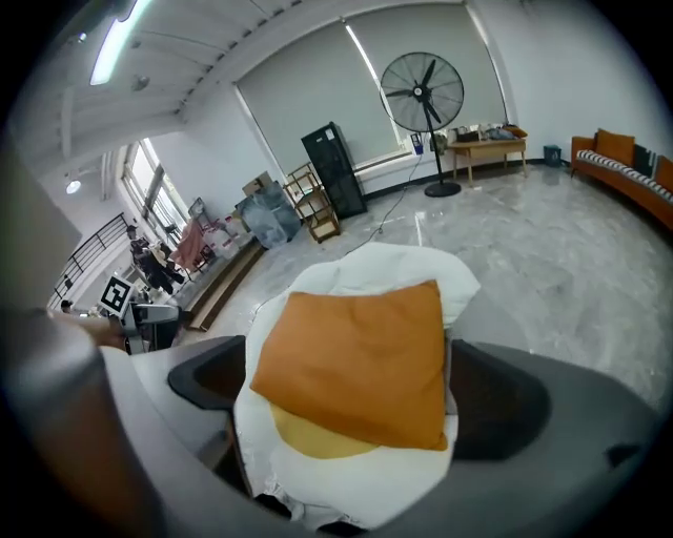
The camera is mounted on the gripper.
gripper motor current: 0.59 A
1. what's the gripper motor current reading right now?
the gripper motor current is 0.59 A.
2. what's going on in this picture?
a fisheye view of a big bright room with a shiny grey floor, where a gripper hovers near a cushioned seat and furniture lines the far walls.
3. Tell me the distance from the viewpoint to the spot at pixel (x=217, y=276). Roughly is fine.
~6ft.
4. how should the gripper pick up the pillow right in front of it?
pinch a corner or a fold of the fabric and lift gently, since it's soft and will squish.
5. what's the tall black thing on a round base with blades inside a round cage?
a standing fan
